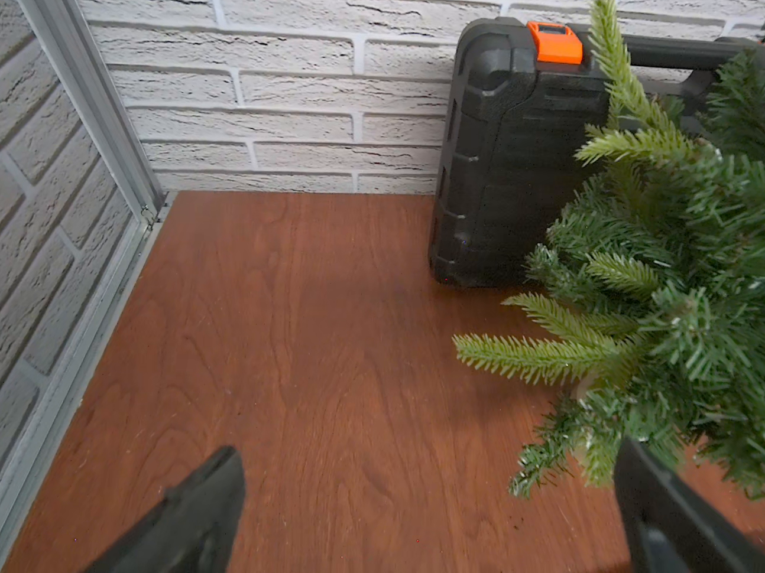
1. How far is the tree in front of your fingers, counting only the gripper's forward direction?
approx. 4.7 inches
2. How far is the black case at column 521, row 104 in front of your fingers, counting only the gripper's forward direction?
approx. 10.2 inches
3. Please say if the tree is on the left or right of the tool.
right
4. Left or right: where is the black case relative to the jaws?
right
